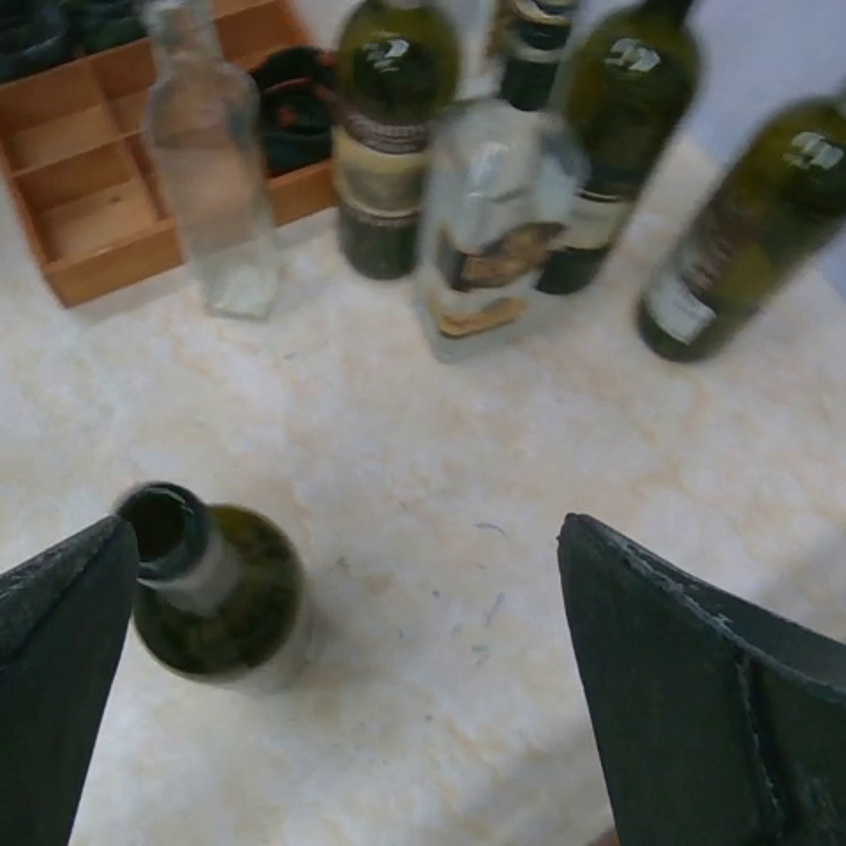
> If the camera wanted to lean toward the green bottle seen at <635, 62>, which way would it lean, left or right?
right
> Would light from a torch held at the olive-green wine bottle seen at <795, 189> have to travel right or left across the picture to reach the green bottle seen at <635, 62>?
left
